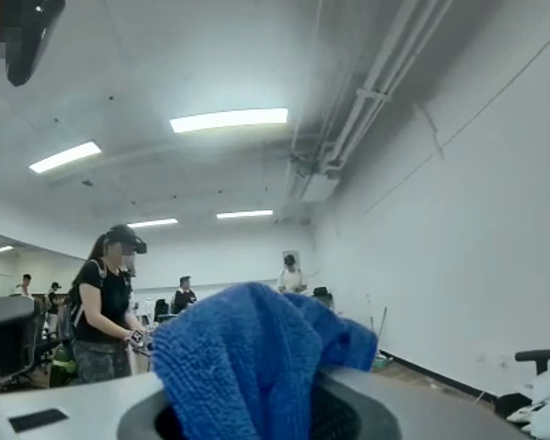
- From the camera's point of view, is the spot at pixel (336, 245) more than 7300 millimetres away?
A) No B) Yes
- A
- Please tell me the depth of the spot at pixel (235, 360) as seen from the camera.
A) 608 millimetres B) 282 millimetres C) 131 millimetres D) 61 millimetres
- D
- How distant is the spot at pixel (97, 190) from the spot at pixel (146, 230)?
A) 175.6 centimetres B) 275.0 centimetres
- A
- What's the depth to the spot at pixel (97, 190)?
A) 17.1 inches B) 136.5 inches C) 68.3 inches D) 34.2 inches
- B
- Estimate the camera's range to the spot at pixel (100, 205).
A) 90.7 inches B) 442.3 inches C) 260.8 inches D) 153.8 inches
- D
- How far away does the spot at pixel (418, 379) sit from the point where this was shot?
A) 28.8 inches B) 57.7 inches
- B
